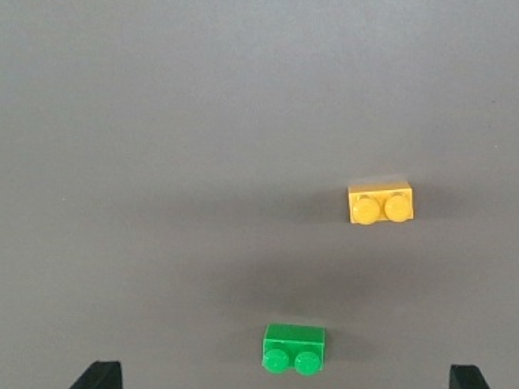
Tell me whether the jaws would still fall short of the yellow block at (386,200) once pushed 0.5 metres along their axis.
Nope.
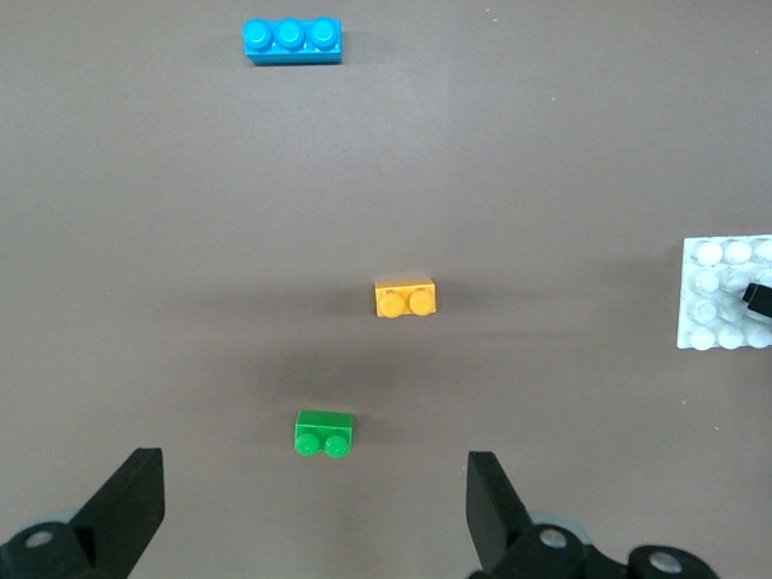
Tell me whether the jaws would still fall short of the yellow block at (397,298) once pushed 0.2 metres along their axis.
Yep.
